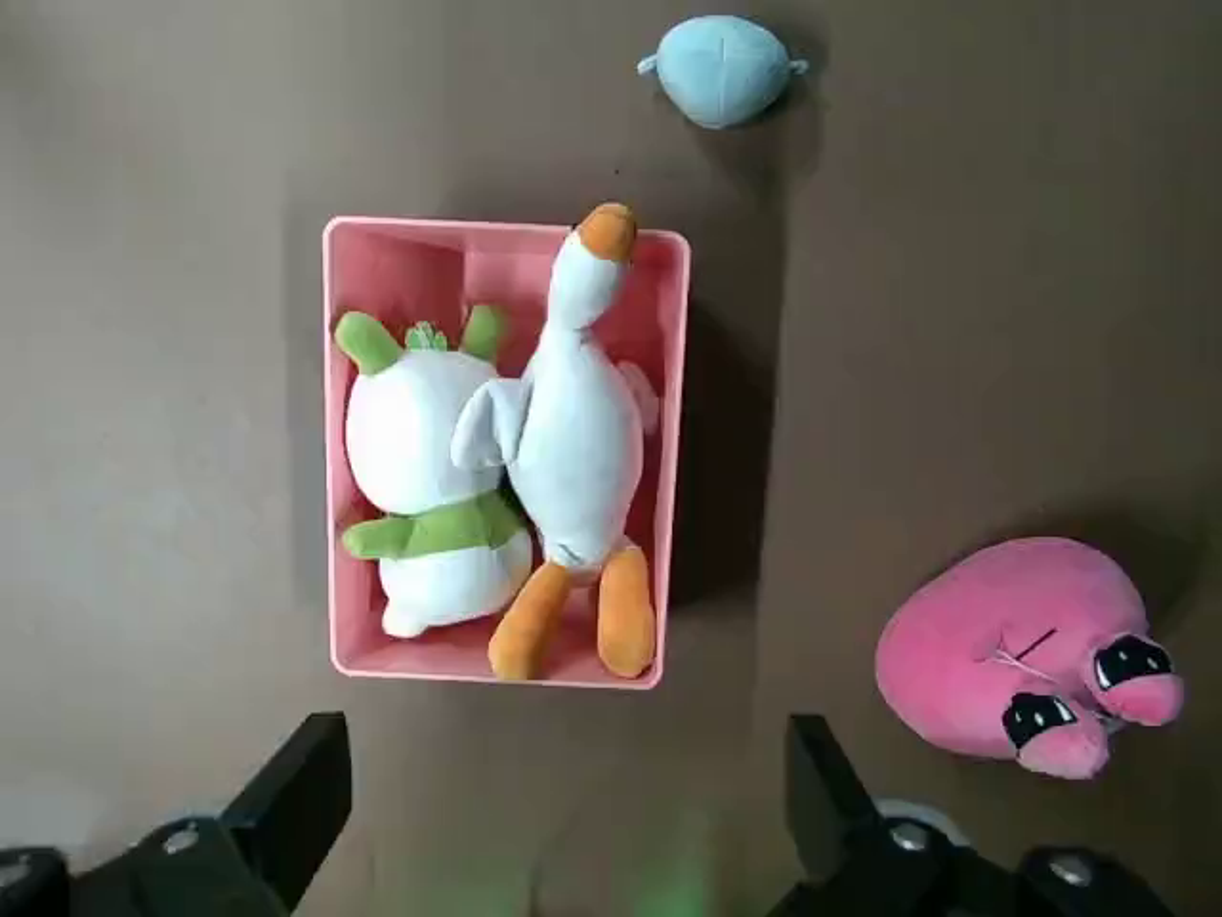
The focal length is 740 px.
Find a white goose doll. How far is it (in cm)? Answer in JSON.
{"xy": [566, 425], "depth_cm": 50.7}
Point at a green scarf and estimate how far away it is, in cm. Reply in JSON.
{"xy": [482, 520], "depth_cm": 52.2}
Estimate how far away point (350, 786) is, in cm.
13.9
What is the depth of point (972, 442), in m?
0.598
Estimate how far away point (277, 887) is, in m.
0.110
